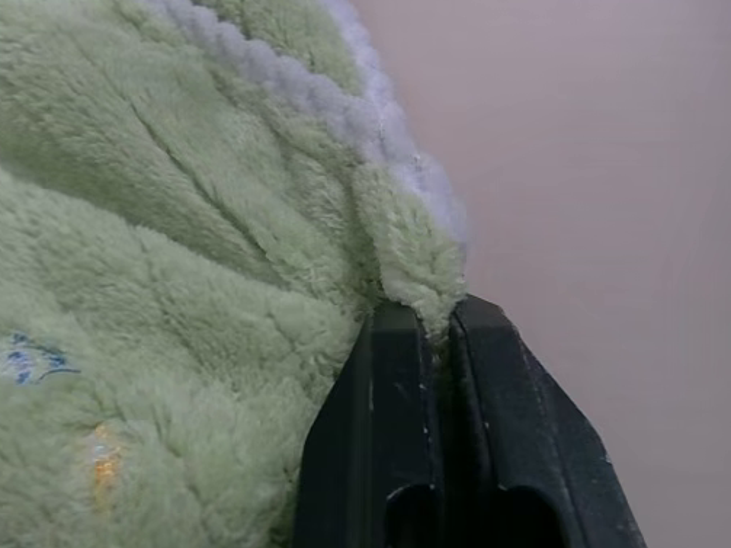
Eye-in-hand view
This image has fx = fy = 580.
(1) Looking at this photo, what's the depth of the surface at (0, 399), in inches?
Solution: ~3.0 inches
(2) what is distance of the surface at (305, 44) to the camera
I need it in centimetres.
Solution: ~10.7 centimetres
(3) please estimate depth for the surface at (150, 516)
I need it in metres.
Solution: ~0.071 metres
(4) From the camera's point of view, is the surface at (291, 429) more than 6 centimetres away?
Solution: yes
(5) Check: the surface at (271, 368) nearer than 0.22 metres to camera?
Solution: yes
